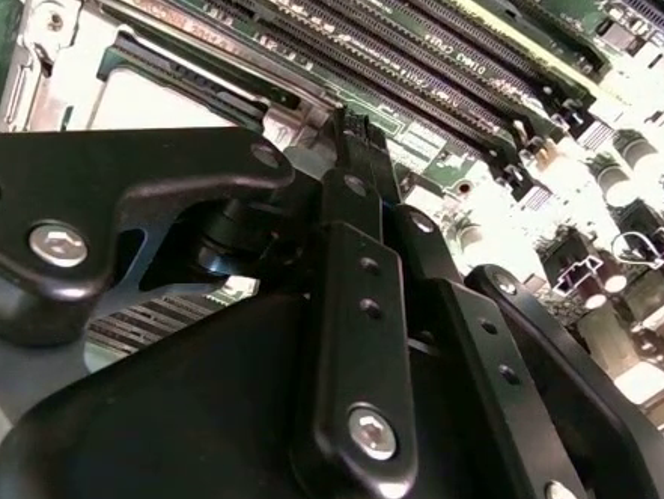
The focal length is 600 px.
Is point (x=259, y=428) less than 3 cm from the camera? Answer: Nope.
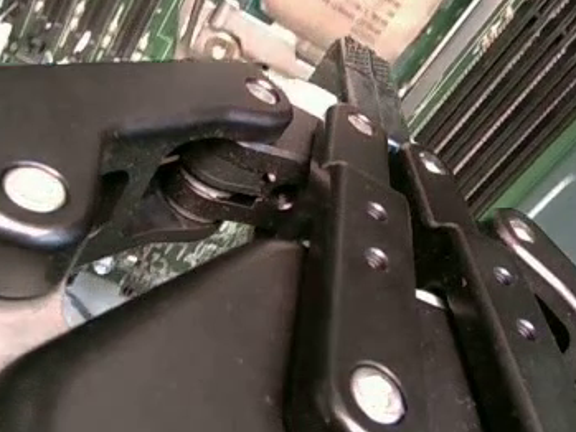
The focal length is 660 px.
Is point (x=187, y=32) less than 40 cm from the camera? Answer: Yep.
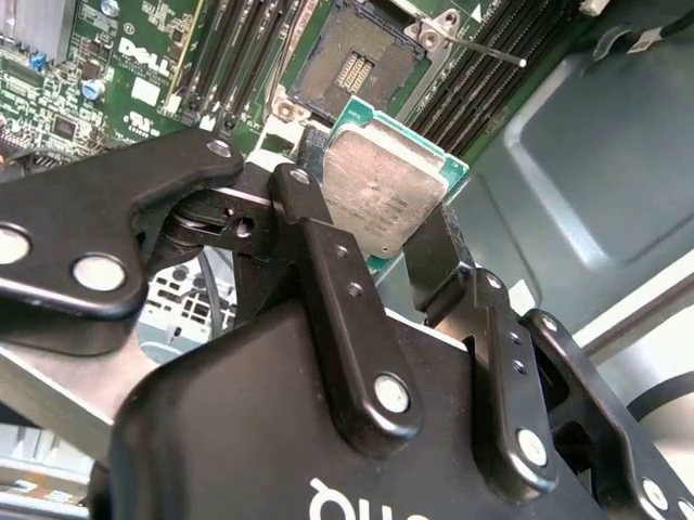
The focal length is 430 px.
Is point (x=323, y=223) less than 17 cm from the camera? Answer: Yep.
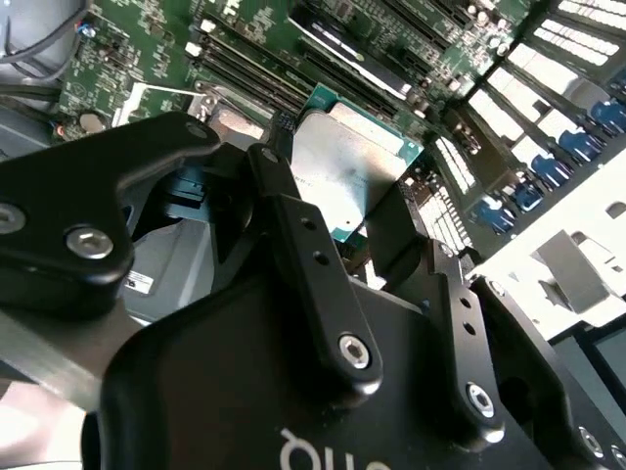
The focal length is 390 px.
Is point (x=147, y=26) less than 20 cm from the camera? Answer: Nope.
